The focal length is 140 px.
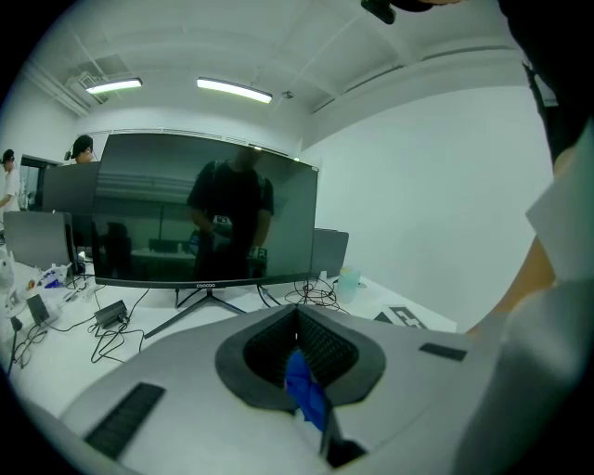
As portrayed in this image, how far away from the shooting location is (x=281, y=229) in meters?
0.38

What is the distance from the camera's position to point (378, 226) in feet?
4.31

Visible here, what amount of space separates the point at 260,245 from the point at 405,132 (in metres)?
1.76

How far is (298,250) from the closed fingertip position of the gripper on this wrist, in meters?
0.31

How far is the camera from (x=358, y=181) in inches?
61.20

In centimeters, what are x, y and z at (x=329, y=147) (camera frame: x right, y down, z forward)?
(54.6, -147.3, 203.1)

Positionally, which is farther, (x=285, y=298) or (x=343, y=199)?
(x=343, y=199)

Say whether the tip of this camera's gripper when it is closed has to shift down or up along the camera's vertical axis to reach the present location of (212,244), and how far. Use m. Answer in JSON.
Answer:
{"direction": "up", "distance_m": 0.036}

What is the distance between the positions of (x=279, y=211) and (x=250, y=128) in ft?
9.45

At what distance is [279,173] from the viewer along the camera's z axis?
0.36 meters

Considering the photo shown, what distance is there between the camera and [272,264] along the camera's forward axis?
0.38 m

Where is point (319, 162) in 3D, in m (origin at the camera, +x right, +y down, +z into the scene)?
(0.400, -1.282, 2.237)

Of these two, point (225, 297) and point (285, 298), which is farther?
point (285, 298)

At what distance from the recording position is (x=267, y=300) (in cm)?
41.8

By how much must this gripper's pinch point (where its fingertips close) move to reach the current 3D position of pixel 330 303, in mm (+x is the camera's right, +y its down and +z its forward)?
(119, 196, 373)

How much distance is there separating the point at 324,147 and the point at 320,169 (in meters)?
0.40

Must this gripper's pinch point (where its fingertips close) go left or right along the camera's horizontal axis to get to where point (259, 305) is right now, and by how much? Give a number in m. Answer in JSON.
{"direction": "left", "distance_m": 0.113}

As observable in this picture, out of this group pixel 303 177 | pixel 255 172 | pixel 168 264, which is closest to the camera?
pixel 168 264

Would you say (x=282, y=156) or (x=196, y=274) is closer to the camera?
(x=196, y=274)

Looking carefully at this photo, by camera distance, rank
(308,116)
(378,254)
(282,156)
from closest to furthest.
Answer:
1. (282,156)
2. (378,254)
3. (308,116)

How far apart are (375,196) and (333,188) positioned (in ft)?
2.29

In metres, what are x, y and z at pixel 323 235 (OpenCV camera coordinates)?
(0.118, -0.007, 0.606)

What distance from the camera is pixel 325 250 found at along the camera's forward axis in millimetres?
631

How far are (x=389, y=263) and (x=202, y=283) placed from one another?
1.43 meters

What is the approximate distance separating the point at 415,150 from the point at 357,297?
142.6 centimetres

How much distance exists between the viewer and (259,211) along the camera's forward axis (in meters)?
0.35

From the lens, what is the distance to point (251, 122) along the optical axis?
2212 mm
